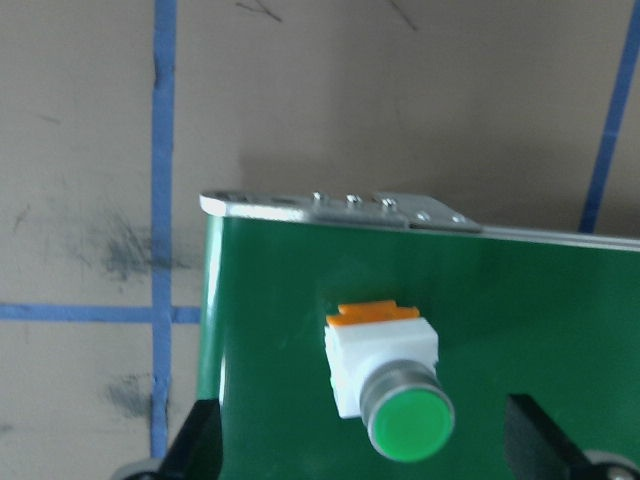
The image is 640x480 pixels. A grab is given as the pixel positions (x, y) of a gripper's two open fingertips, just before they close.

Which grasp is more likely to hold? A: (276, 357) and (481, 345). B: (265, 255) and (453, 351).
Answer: A

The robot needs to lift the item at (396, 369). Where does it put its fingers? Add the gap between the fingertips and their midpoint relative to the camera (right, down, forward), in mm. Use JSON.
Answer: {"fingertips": [[307, 370], [453, 358]], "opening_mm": 60, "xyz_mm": [23, 51, 186]}

